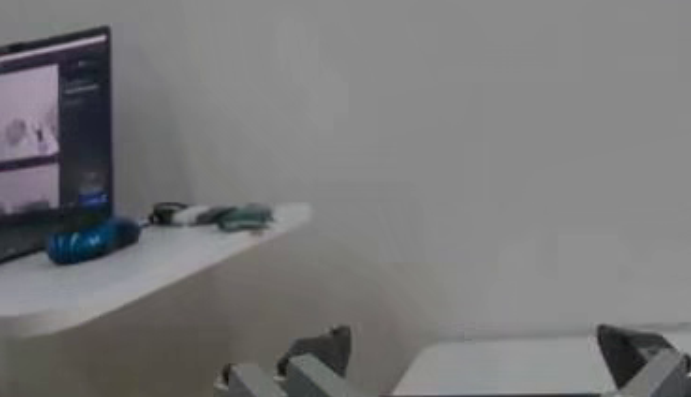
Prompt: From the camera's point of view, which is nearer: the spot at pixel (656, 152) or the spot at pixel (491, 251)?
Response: The spot at pixel (656, 152).

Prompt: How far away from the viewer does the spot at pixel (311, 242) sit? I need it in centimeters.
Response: About 84.9cm.

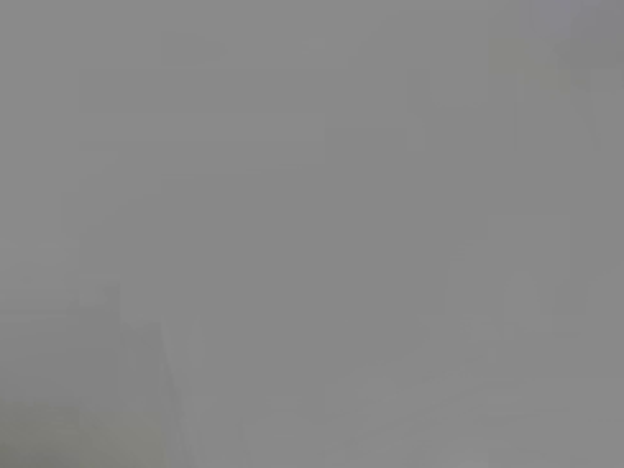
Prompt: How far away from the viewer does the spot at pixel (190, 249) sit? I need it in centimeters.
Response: About 73.4cm.

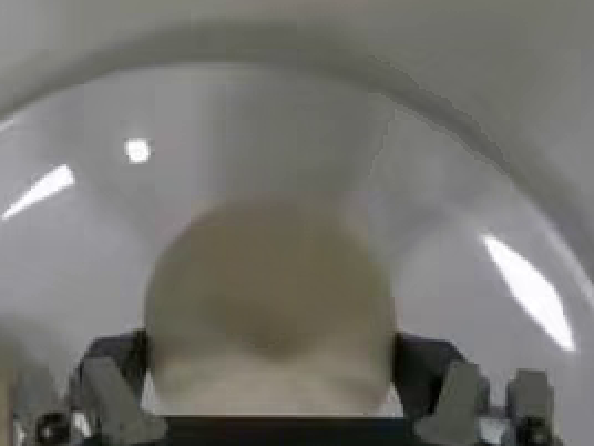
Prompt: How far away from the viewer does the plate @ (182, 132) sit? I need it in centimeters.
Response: About 27.2cm.

